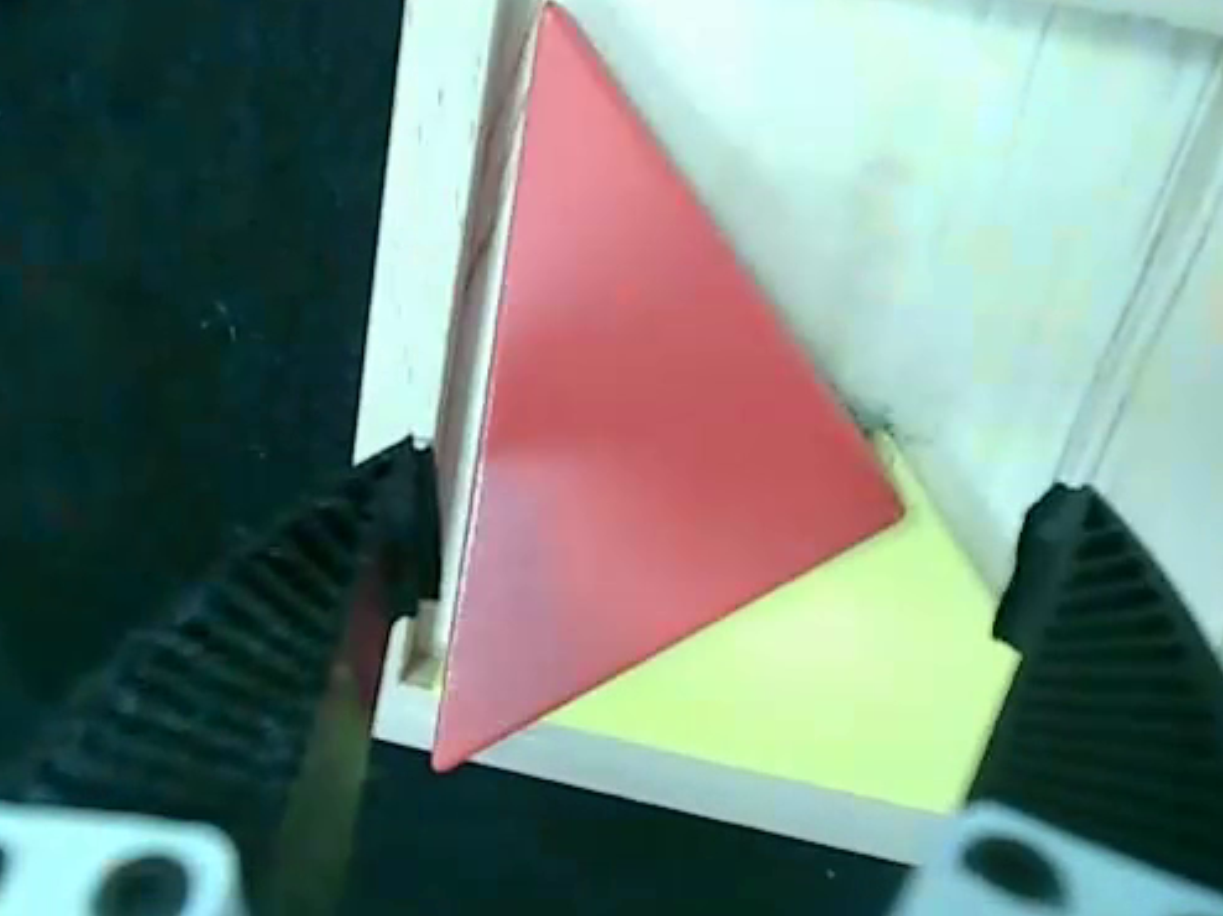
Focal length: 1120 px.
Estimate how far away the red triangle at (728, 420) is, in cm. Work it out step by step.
Actual size ≈ 4.6 cm
Edges: (489, 386), (861, 440)
Size in the image = √((861 − 489)² + (440 − 386)²) = 376 px
Depth = focal length × actual size / size in the image = 1120 × 4.6 / 376 = 13.7 cm
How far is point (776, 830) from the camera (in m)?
0.166
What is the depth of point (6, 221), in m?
0.150
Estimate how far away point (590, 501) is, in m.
0.142
